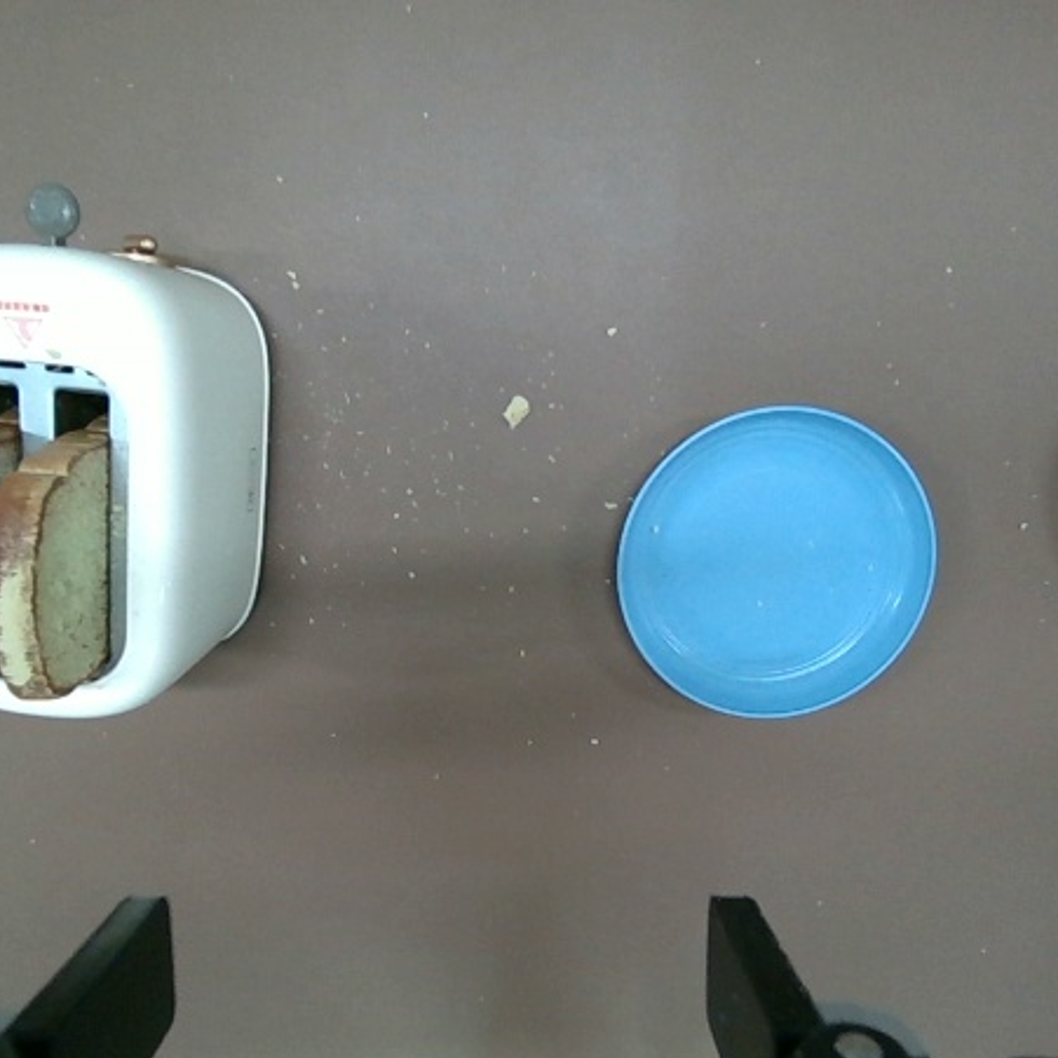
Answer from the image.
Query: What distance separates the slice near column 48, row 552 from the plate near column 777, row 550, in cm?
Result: 41.9 cm
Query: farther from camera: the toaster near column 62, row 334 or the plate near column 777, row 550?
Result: the plate
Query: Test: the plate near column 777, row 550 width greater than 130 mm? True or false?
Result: true
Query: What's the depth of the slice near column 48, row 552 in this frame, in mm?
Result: 361 mm
